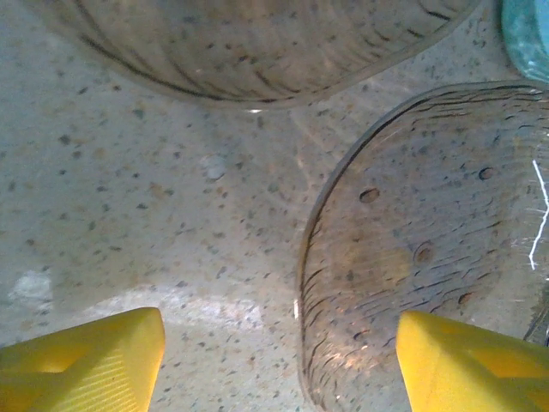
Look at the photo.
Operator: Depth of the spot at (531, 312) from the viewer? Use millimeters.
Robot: 200 mm.
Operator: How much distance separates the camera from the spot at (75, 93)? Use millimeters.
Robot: 83 mm.
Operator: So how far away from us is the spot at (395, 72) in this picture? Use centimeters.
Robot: 11.5 cm.
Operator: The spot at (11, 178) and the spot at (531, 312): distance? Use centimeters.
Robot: 26.1 cm.
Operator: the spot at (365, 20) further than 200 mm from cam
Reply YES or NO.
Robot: NO.
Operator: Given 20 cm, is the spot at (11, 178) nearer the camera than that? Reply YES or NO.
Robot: YES.
